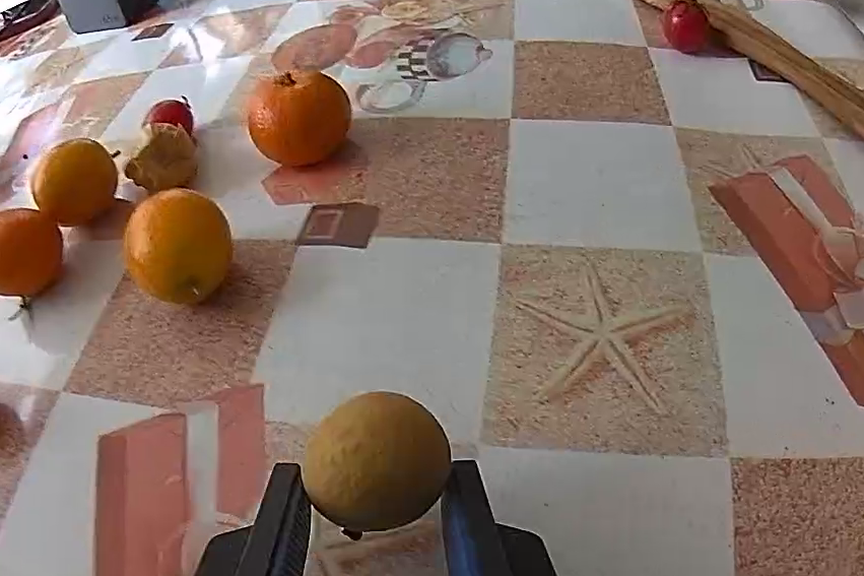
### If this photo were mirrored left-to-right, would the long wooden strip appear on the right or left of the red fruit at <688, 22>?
left

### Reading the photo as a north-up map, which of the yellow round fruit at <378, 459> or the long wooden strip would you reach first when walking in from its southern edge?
the yellow round fruit

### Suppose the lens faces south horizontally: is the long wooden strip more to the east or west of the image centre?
west

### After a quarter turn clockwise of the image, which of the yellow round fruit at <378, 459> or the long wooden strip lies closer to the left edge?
the yellow round fruit

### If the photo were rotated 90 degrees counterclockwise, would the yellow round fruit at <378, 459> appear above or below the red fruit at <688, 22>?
below

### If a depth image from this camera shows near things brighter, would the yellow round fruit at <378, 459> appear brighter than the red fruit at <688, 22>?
yes

